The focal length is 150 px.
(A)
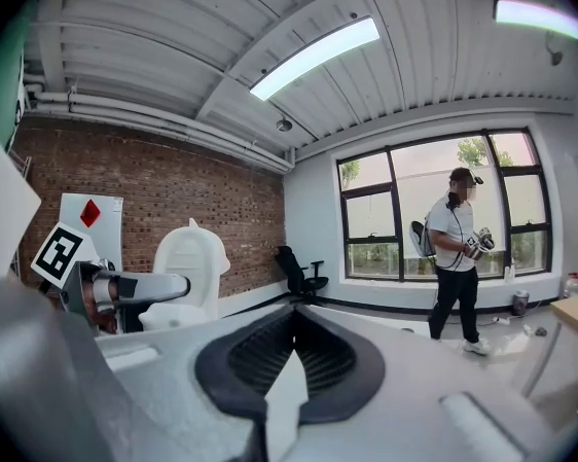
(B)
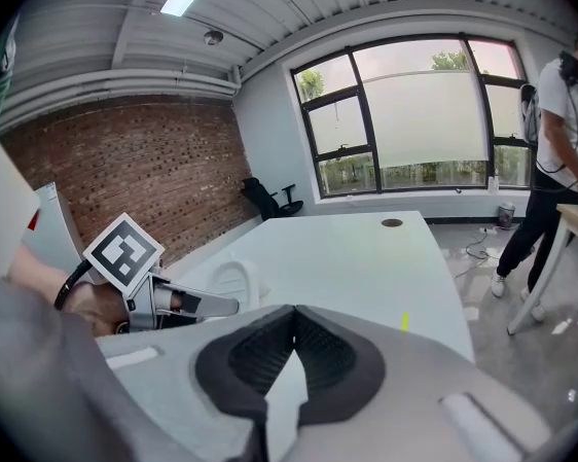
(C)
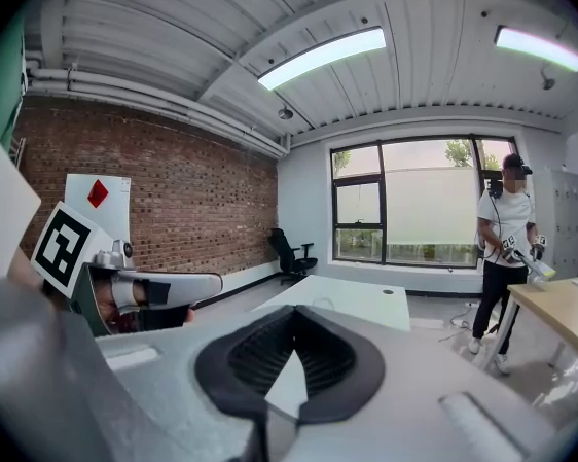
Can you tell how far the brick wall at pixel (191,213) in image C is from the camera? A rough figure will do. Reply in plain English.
Close to 1.8 meters.
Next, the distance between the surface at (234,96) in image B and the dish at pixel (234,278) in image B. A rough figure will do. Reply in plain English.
Approximately 3.1 meters.
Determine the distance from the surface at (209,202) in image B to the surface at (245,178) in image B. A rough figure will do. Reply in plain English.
About 0.8 meters.
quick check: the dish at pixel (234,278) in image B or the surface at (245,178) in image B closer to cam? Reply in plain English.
That would be the dish at pixel (234,278) in image B.
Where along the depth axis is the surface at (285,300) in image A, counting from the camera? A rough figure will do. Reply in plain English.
2.7 meters from the camera.
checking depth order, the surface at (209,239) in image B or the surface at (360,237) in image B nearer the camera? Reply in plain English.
The surface at (360,237) in image B is in front.
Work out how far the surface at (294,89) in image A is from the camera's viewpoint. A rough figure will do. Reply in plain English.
Looks like 1.5 meters.
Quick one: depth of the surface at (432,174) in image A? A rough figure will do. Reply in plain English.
I'd estimate 1.7 meters.
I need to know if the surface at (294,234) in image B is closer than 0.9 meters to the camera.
yes
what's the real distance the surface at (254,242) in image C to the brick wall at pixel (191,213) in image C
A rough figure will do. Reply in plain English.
That's roughly 1.2 meters.
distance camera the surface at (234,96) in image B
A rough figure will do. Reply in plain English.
Roughly 2.1 meters from the viewpoint.
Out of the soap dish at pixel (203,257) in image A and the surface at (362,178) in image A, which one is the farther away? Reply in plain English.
The surface at (362,178) in image A sits farther back.
